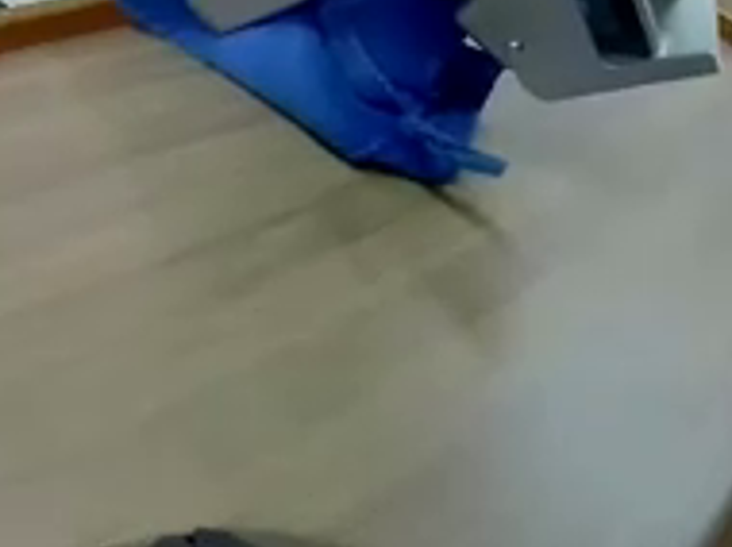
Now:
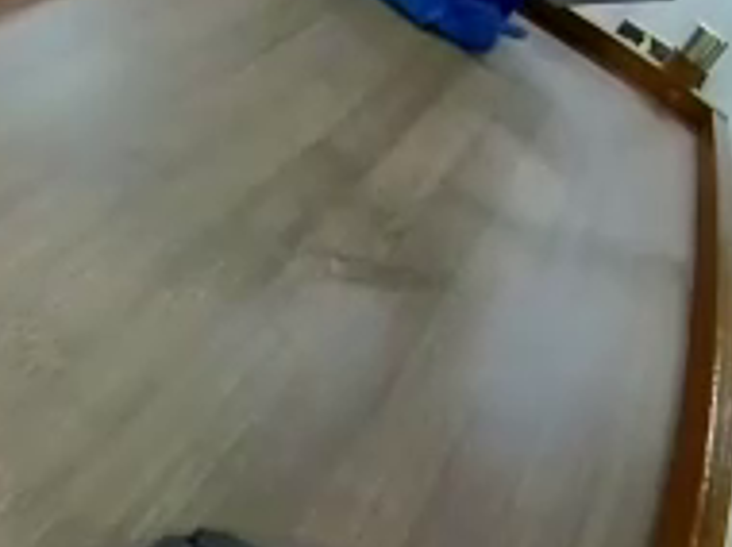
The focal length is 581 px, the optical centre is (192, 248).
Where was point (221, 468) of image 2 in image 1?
[573, 191]
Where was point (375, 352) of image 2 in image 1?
[649, 176]
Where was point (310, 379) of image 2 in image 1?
[614, 174]
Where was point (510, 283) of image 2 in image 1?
[730, 176]
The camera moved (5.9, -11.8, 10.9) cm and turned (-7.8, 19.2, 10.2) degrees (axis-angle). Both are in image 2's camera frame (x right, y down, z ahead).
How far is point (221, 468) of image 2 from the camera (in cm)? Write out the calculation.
Match in image 1: (573, 191)
Lens distortion: too large to triangulate
Depth by eye ≈ 12.1 cm
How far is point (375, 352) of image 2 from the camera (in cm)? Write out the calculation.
Match in image 1: (649, 176)
Lens distortion: too large to triangulate
Depth by eye ≈ 14.7 cm
